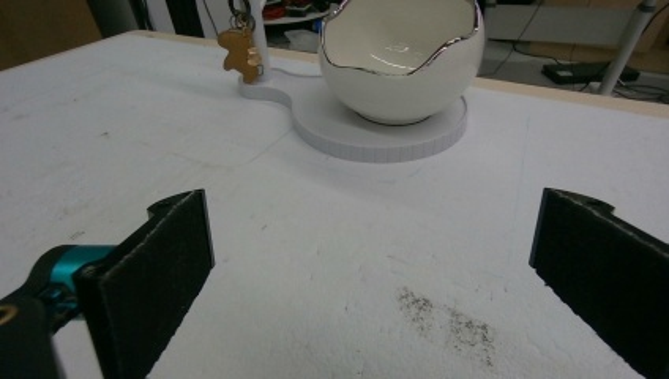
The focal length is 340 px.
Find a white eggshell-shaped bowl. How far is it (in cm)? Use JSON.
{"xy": [399, 49], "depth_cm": 32.7}
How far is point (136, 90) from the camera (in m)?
0.414
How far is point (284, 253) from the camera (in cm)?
21.2
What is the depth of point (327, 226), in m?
0.228
